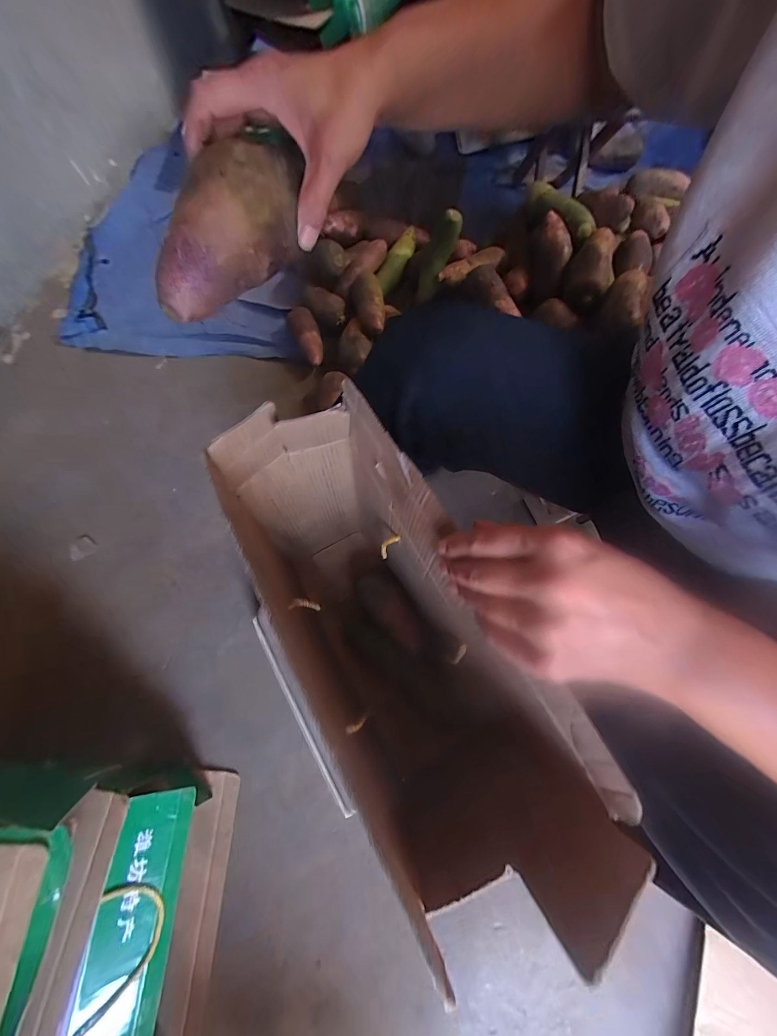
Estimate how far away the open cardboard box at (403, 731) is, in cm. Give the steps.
Edge pixels: (299, 418), (589, 984)
Real span ≈ 69.6 cm
Apparent span = √((589 − 299)² + (984 − 418)²) = 636 px
Focal length ≈ 360 px
Distance = focal length × real span ÷ apparent span = 360 × 69.6 ÷ 636 = 39.4 cm
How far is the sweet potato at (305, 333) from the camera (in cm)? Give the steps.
Edge pixels: (293, 308), (321, 364)
Real span ≈ 15.3 cm
Apparent span = √((321 − 293)² + (364 − 308)²) = 63 px
Distance = focal length × real span ÷ apparent span = 360 × 15.3 ÷ 63 = 87.4 cm
